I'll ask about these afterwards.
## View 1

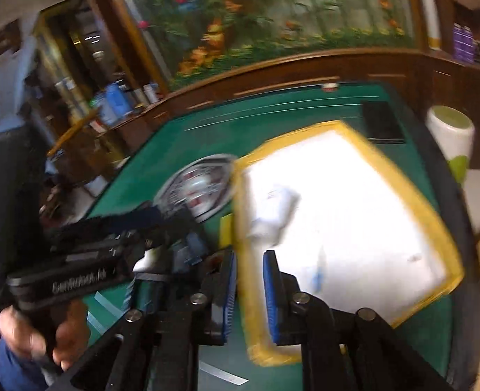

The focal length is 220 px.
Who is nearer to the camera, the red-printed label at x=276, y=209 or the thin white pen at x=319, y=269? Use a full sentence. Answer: Between the red-printed label at x=276, y=209 and the thin white pen at x=319, y=269, the one that comes first in depth is the thin white pen.
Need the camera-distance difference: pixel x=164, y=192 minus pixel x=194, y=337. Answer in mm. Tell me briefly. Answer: The extra depth of pixel x=164, y=192 over pixel x=194, y=337 is 375 millimeters.
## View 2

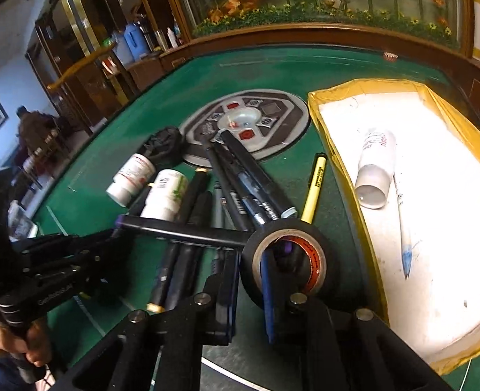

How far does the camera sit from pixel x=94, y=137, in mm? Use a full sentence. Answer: Judging by eye, pixel x=94, y=137 is 446 millimeters from the camera.
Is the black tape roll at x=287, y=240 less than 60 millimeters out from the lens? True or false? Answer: False
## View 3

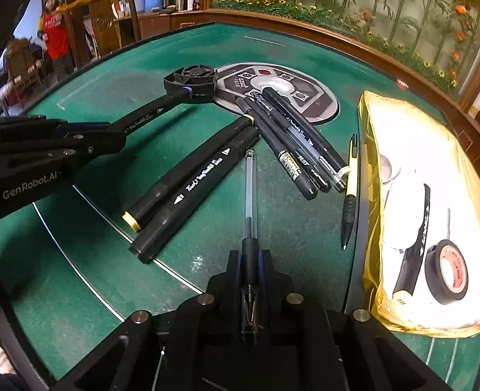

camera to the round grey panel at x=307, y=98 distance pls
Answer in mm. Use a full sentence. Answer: The round grey panel at x=307, y=98 appears at a camera distance of 263 millimeters.
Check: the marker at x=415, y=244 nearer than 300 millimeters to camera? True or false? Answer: True
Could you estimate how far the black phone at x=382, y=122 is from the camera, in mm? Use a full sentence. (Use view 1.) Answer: Looking through the camera, the black phone at x=382, y=122 is about 325 millimeters away.
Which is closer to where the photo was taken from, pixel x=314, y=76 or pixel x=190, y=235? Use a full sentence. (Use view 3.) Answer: Comparing pixel x=314, y=76 and pixel x=190, y=235, the smaller distance from the camera belongs to pixel x=190, y=235.
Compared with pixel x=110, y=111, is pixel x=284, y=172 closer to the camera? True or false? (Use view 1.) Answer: True
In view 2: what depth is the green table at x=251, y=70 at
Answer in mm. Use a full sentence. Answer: The camera's distance to the green table at x=251, y=70 comes out to 427 millimeters.
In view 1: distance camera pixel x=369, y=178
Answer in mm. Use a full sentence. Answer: The estimated depth of pixel x=369, y=178 from the camera is 240 millimeters.
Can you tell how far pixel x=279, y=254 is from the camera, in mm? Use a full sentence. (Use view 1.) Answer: Relative to the camera, pixel x=279, y=254 sits at a depth of 236 millimeters.
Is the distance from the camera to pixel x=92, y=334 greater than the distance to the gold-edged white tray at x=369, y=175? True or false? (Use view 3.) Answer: False
